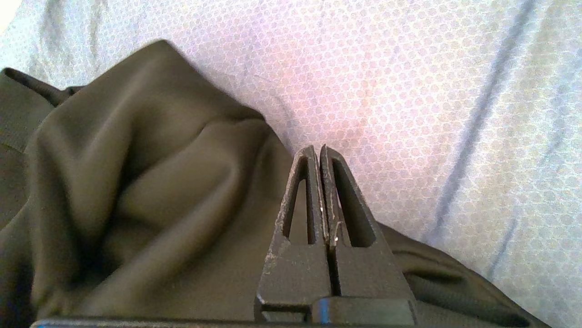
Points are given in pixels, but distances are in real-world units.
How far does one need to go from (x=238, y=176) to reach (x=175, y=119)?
0.06 metres

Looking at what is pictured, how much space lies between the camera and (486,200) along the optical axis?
7.07 inches

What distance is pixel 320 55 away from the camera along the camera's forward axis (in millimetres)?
225

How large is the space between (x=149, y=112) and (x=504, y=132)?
234mm

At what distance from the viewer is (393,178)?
19.9 centimetres

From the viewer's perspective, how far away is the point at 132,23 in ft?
0.96

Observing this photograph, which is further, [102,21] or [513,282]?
[102,21]

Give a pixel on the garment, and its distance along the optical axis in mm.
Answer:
[136, 182], 215 mm

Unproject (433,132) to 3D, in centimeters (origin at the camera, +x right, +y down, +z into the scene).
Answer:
(9.3, -2.1, 19.4)

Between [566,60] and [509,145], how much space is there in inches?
2.29

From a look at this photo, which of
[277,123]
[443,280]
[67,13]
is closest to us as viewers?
[443,280]

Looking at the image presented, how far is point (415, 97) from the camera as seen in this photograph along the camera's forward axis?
199 millimetres

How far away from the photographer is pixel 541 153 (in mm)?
173

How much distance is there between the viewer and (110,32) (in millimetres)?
302

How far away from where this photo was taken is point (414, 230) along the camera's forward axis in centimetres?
19.2

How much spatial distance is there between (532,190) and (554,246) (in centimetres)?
3.3

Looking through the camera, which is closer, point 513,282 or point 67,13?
point 513,282

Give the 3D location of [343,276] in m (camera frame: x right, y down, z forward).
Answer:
(0.013, 0.027, 0.072)
